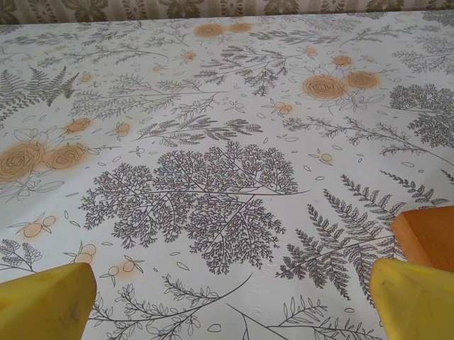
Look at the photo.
- Give the horizontal offset in the image from the fingertips to the flat orange sheet at [429, 237].
- Right 11.1 centimetres.
- What is the depth gap between the gripper fingertips and the flat orange sheet at [429, 237], along the approach direction only?
- Around 5.2 centimetres.
